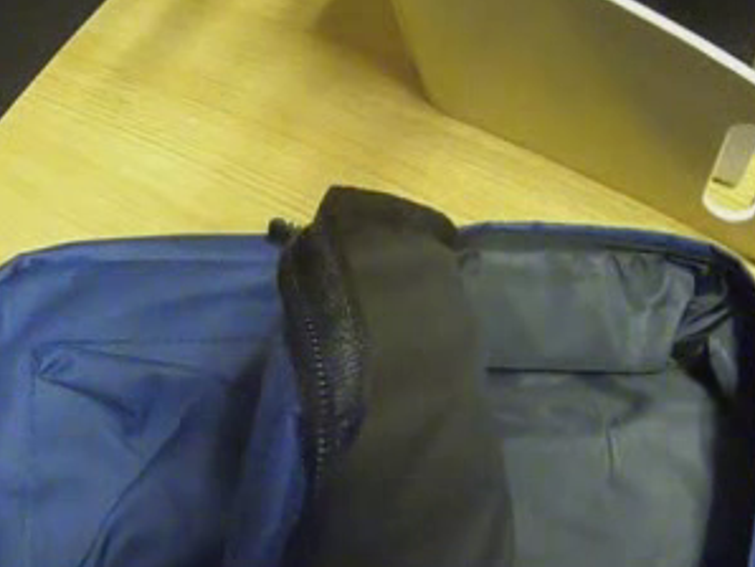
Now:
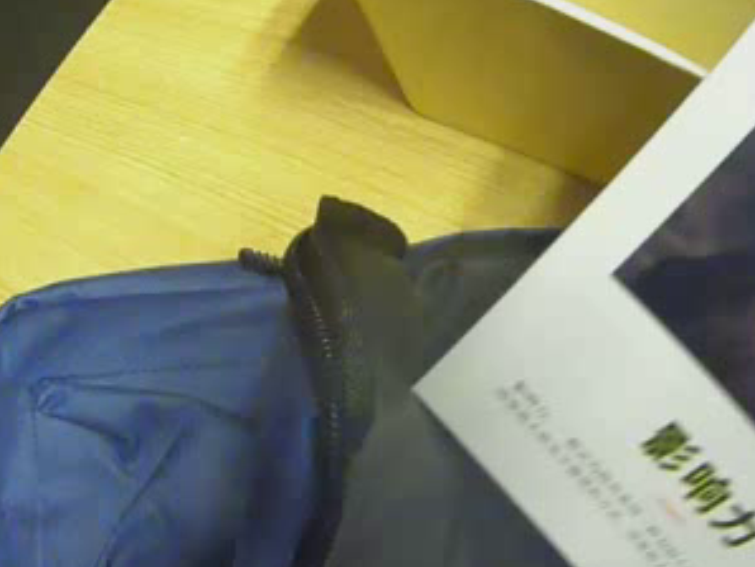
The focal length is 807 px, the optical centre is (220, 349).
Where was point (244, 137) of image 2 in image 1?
[255, 123]
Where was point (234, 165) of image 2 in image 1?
[242, 149]
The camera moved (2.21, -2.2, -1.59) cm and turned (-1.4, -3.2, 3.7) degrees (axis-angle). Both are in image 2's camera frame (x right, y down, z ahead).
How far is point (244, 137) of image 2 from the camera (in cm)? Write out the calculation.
Match in image 1: (255, 123)
Lens distortion: too large to triangulate
Depth ≈ 48.0 cm
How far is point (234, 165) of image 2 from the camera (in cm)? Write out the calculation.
Match in image 1: (242, 149)
Lens distortion: too large to triangulate
Depth ≈ 47.8 cm
